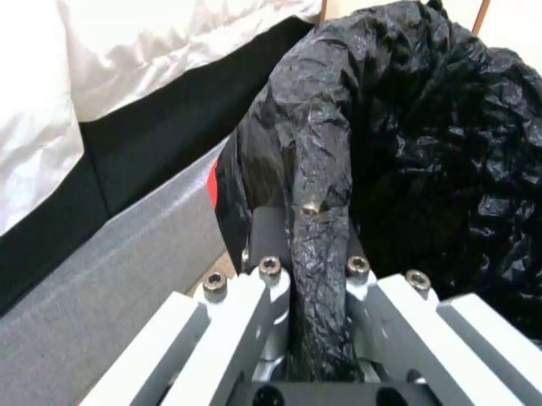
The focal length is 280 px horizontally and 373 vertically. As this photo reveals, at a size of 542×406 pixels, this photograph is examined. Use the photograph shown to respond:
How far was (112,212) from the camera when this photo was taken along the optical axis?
398mm

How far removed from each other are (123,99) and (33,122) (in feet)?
0.377

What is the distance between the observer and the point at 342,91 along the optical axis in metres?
0.119

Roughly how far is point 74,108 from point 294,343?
0.280 m

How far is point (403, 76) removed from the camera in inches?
5.88

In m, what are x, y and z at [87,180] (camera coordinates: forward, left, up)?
(0.351, 0.235, 0.021)

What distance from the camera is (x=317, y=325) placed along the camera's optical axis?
0.272 ft

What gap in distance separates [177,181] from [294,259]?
415mm

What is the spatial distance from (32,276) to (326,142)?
37.9cm

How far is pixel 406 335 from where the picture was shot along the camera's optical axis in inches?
2.75

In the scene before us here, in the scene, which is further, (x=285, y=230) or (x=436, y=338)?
(x=285, y=230)

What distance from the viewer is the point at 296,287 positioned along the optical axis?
89 millimetres

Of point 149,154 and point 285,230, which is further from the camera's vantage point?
point 149,154

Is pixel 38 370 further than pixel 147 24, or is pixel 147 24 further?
pixel 38 370

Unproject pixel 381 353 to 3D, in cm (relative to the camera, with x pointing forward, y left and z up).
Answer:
(8.1, -3.3, -3.4)

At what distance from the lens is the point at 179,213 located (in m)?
0.461

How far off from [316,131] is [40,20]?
23.1 centimetres

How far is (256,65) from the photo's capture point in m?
0.619

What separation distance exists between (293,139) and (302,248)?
0.035 metres

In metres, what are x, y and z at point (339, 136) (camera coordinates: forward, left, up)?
(0.108, -0.027, 0.020)

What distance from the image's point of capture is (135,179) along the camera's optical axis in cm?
41.1

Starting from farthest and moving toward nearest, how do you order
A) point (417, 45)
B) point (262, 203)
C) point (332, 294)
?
1. point (417, 45)
2. point (262, 203)
3. point (332, 294)

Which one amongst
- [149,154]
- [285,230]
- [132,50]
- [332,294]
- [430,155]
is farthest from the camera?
[149,154]
